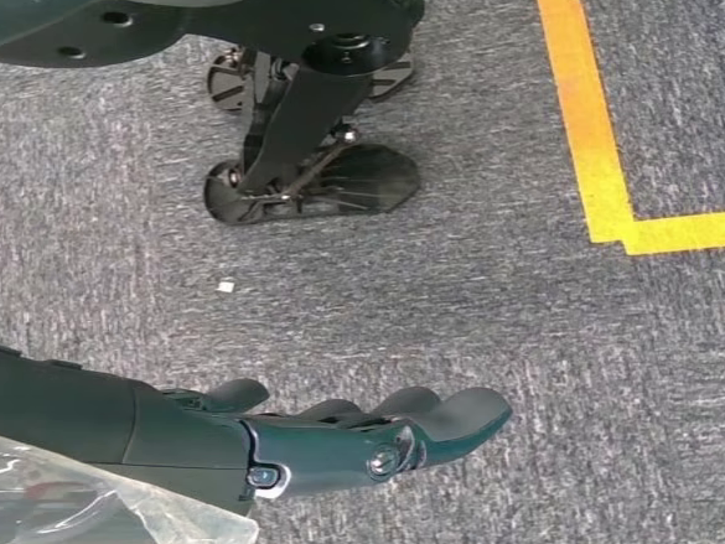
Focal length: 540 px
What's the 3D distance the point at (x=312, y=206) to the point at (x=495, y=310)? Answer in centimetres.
10.9 cm
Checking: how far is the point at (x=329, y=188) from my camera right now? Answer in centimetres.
28.6 cm
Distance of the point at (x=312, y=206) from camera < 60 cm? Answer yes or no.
yes
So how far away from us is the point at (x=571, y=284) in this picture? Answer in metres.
0.269 m
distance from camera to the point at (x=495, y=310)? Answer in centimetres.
26.9 cm
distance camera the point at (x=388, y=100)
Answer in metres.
0.307 m
